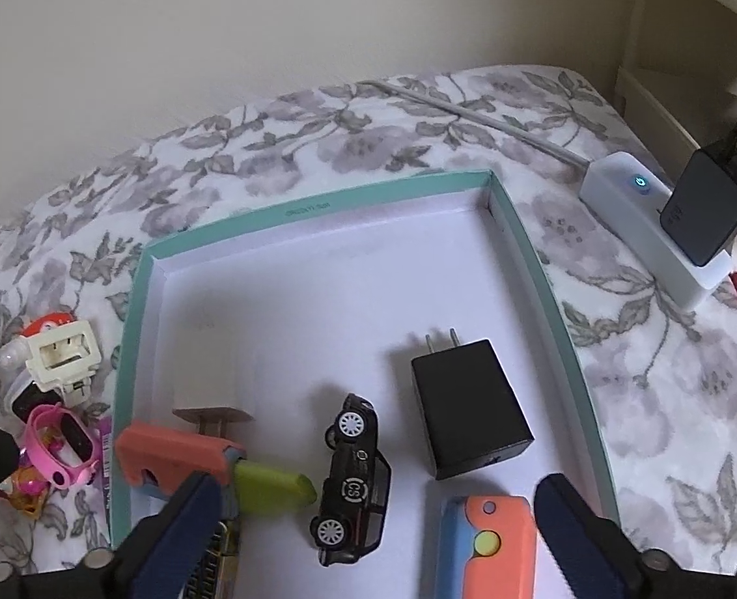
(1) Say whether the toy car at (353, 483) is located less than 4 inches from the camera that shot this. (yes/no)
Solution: no
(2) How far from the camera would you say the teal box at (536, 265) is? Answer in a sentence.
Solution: Seen from the camera, the teal box at (536, 265) lies at a depth of 7.5 inches.
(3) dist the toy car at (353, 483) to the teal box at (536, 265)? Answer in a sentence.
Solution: Measured point to point, the toy car at (353, 483) and the teal box at (536, 265) are 5.4 inches apart.
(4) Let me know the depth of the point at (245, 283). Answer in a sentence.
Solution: Measured from the camera, the point at (245, 283) is 9.5 inches away.
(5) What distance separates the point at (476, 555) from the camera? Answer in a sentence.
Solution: The camera is separated from the point at (476, 555) by 5.1 inches.
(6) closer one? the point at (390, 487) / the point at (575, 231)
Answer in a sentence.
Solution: For the point at (390, 487) versus the point at (575, 231), closer to the camera is the point at (390, 487).
